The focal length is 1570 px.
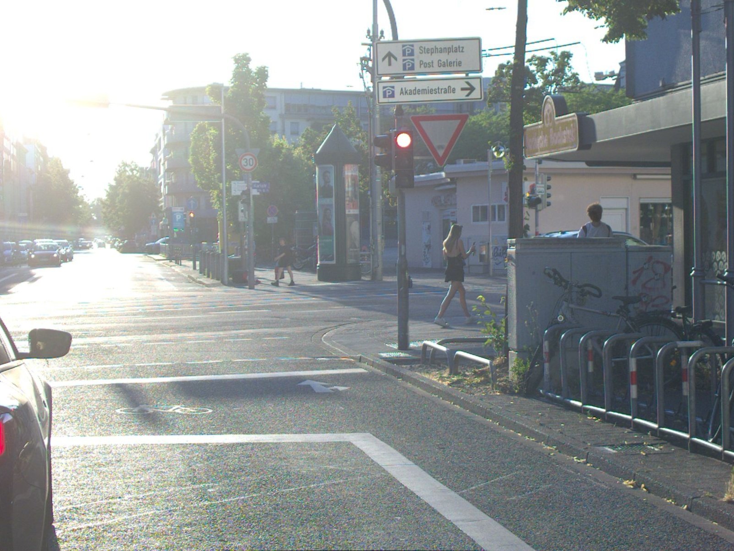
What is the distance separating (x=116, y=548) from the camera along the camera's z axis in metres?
7.97

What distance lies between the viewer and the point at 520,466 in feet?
36.5

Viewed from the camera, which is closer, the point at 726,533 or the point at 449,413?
the point at 726,533

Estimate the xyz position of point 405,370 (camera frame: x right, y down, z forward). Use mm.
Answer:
(461, 1124, 18798)

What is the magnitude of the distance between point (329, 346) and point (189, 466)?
1265cm

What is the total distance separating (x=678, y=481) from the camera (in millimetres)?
9899

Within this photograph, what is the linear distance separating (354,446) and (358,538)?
3.77 meters

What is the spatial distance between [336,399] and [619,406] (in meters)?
3.03

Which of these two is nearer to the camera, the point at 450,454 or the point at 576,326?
the point at 450,454

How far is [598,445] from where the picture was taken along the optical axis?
11.7m

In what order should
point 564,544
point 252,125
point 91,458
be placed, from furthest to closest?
1. point 252,125
2. point 91,458
3. point 564,544

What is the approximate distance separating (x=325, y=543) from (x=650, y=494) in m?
2.76

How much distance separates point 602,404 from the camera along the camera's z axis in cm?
1337

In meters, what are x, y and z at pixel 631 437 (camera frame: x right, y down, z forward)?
(2.01, 1.22, 11.97)

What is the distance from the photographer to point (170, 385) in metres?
17.1

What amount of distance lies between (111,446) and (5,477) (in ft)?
24.2

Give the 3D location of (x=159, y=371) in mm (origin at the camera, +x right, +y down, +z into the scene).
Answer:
(-2512, 1158, 19056)

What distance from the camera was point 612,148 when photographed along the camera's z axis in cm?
2471

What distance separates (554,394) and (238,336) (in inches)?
461

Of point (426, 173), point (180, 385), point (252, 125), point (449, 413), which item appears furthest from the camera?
point (426, 173)

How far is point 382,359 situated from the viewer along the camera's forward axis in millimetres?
20405

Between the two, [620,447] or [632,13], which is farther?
[632,13]

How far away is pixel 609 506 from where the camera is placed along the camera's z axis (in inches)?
372
